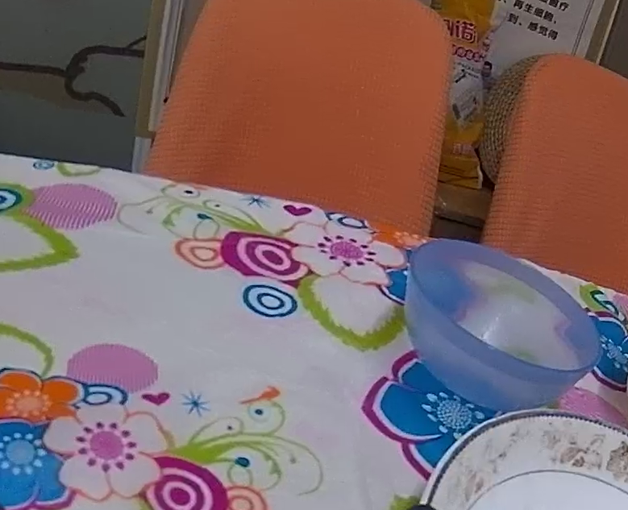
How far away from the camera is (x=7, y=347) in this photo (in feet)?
0.711

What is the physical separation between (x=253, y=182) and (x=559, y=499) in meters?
0.645

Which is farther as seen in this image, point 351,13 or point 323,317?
point 351,13

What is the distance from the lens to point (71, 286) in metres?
0.262

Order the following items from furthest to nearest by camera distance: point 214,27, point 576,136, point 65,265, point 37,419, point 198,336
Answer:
point 576,136, point 214,27, point 65,265, point 198,336, point 37,419

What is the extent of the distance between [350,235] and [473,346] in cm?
15.9

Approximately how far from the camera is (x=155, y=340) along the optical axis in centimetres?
24.5

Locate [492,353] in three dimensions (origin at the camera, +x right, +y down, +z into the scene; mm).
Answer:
(72, 37, 230)

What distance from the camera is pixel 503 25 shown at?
3.980 feet

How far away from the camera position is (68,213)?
12.63 inches

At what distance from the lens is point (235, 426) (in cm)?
21.5

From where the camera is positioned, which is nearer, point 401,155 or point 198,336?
point 198,336

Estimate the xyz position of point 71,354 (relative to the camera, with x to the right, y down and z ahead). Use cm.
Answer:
(-9.7, 3.8, 22.4)

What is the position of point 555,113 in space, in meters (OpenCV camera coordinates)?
(0.361, -0.219, 0.827)

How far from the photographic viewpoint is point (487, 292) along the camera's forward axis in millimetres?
315

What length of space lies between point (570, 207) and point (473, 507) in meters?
0.754

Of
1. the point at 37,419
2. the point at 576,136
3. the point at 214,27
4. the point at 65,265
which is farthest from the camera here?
the point at 576,136

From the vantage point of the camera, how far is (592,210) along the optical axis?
85.8 cm

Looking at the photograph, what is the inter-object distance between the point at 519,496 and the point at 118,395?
0.159 m

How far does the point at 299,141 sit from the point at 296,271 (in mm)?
489

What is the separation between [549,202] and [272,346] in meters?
0.702

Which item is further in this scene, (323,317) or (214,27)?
(214,27)

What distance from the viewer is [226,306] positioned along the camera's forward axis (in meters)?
0.280
